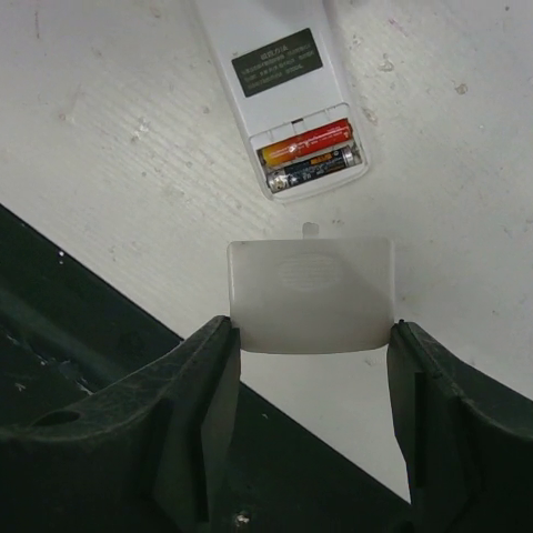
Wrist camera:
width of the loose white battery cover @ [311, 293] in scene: 2 in
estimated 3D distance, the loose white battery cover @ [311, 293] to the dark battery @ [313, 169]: 4 in
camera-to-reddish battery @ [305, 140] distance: 9 in
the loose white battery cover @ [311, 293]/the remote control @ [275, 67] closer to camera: the loose white battery cover
